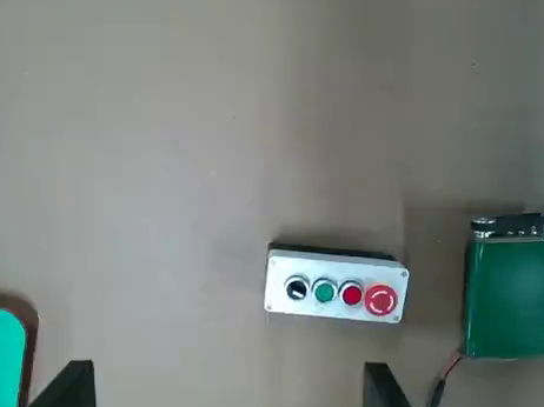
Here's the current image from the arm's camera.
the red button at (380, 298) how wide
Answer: 4 cm
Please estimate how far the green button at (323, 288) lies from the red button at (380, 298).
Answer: 7 cm
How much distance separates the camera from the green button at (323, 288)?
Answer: 54 cm
